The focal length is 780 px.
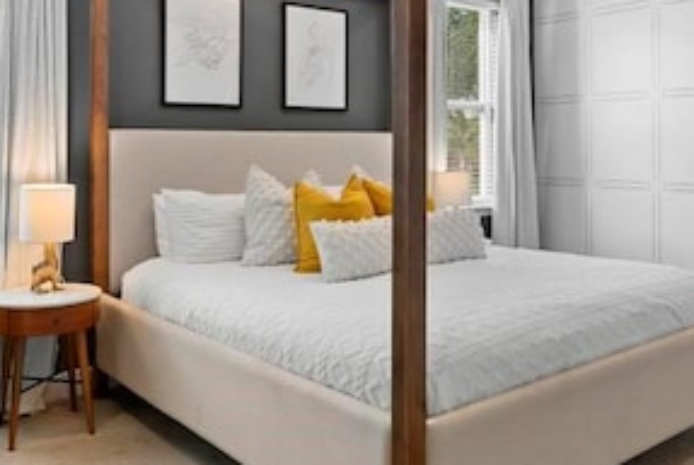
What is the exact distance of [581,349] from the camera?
2.59 m

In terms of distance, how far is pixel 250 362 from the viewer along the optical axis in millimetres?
2621

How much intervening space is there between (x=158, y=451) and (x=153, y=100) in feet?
5.81

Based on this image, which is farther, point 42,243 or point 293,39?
point 293,39

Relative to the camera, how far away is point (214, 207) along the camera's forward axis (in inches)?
148

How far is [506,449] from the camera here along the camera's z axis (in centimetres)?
225

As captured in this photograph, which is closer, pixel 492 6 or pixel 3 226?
pixel 3 226

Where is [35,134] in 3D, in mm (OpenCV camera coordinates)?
(-1392, -442, 3449)

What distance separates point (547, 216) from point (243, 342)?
368 centimetres

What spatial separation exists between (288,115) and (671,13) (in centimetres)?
259

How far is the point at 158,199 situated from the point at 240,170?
0.52 m

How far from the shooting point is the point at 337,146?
4504mm

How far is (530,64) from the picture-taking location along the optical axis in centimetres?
574

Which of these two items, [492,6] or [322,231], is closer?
[322,231]

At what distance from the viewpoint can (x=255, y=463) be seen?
2.57m

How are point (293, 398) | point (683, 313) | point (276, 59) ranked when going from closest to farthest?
point (293, 398), point (683, 313), point (276, 59)

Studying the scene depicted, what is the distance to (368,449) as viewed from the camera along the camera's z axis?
2.10 metres

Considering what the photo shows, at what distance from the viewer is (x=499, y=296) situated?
2.78m

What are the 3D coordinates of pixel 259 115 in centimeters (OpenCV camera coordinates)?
(-49, -67, 439)

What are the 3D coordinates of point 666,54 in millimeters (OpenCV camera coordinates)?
(2085, -1169, 5051)

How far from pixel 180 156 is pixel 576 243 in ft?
10.1

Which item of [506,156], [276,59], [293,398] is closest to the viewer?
[293,398]

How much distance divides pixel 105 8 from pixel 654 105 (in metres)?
3.54
